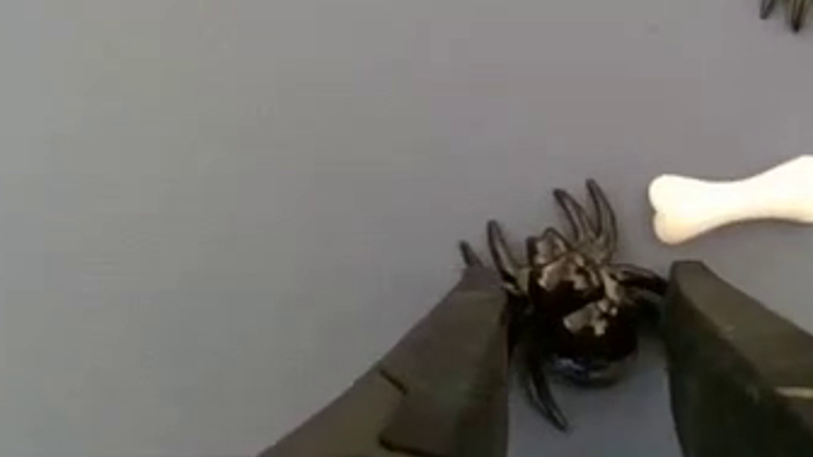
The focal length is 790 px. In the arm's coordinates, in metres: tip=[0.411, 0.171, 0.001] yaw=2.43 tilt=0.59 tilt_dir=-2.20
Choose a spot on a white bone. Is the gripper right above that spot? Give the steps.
White bone: pixel (744, 197)
Where the gripper would land: (582, 316)
Gap right in the image: about 0.023 m
Gap up in the image: about 0.017 m
Image right, in the arm's axes = (cos(yaw), sin(yaw)) = (cos(2.43), sin(2.43)) = (-0.757, 0.653)
Image up, in the arm's axes = (-sin(yaw), cos(yaw)) = (-0.653, -0.757)
Move = gap right * image right + gap up * image up = 0.023 * (-0.757, 0.653) + 0.017 * (-0.653, -0.757) = (-0.029, 0.002) m
Goal = tip + move = (0.411, 0.171) + (-0.029, 0.002) = (0.382, 0.173) m
Distance to move = sqrt((-0.029)^2 + 0.002^2) = 0.029 m
Lined up (within 0.02 m)? 0.029 >= 0.02, so no
